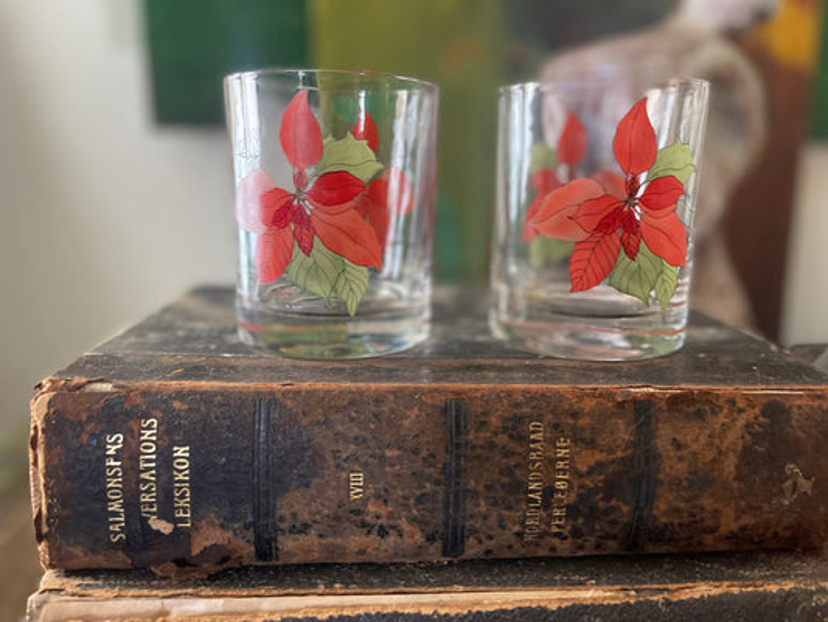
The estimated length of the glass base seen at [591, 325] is 69 mm.
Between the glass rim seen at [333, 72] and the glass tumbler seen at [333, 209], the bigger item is the glass tumbler.
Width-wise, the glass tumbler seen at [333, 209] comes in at 66 mm.
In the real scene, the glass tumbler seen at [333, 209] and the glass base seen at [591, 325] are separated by 101 mm, point to point.
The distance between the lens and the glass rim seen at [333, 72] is 291 mm.
